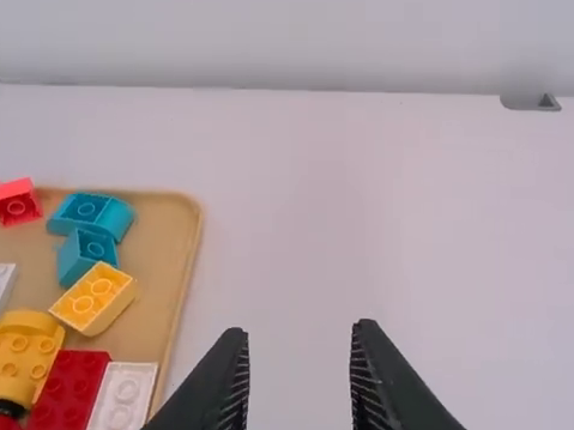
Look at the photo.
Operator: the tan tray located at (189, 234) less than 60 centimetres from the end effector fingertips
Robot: Yes.
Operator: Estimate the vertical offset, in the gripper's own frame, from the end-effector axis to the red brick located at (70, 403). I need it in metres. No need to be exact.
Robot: The up/down offset of the red brick located at (70, 403) from the tool axis, in gripper coordinates, is 0.16 metres down.
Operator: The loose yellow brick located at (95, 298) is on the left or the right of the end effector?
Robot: Hmm, left.
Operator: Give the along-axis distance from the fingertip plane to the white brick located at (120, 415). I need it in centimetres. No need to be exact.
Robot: Looks like 11 centimetres.
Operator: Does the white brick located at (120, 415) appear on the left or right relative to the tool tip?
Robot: It's left for the white brick located at (120, 415).
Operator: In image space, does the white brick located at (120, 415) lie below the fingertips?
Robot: Yes.
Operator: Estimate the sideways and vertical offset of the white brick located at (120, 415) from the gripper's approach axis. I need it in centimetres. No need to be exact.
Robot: To center the white brick located at (120, 415) on the tool axis, the gripper moves 10 centimetres left and 17 centimetres down.
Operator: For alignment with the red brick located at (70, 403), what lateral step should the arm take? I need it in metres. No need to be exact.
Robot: 0.13 metres left.
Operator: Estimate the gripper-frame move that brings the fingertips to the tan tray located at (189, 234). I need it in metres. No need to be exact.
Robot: The fingertips will meet the tan tray located at (189, 234) after a gripper-frame move of 0.09 metres left, 0.14 metres down and 0.26 metres forward.
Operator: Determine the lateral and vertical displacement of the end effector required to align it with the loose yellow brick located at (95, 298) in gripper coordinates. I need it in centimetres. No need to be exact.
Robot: It's 14 centimetres left and 14 centimetres down in the gripper's frame.
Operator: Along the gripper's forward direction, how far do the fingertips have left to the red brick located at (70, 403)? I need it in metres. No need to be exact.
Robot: Roughly 0.11 metres.
